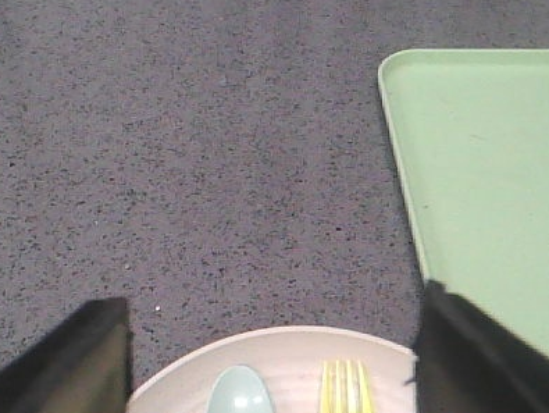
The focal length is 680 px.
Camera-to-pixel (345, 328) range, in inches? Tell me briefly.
Roughly 13.8 in.

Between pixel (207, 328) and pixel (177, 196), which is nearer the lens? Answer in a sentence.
It looks like pixel (207, 328) is nearer.

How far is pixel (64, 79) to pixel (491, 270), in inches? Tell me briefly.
Approximately 12.3 in.

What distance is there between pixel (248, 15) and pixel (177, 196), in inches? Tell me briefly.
About 8.2 in, straight-line.

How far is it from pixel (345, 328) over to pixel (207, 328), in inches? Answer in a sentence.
That's roughly 2.8 in.

